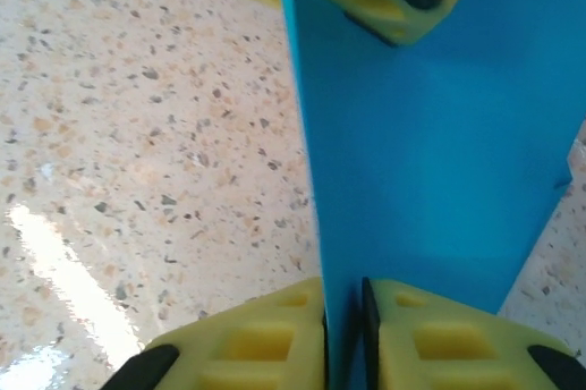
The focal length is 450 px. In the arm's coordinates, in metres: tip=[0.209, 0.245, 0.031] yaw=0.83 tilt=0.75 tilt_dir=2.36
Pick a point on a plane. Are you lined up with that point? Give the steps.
Plane: at (457, 143)
Where the gripper would land if it went straight down: (350, 299)
Offset right in the image ≈ 0.031 m
Offset up in the image ≈ 0.040 m
Image right, in the arm's axes = (cos(yaw), sin(yaw)) = (cos(0.83), sin(0.83)) = (0.675, 0.738)
Image up, in the arm's axes = (-sin(yaw), cos(yaw)) = (-0.738, 0.675)
Move = offset right * image right + offset up * image up = 0.031 * (0.675, 0.738) + 0.040 * (-0.738, 0.675) = (-0.009, 0.050) m
New position = tip + move = (0.209, 0.245) + (-0.009, 0.050) = (0.200, 0.295) m
Distance to move = sqrt((-0.009)^2 + 0.050^2) = 0.051 m
Lined up (within 0.02 m)? 0.051 >= 0.02, so no
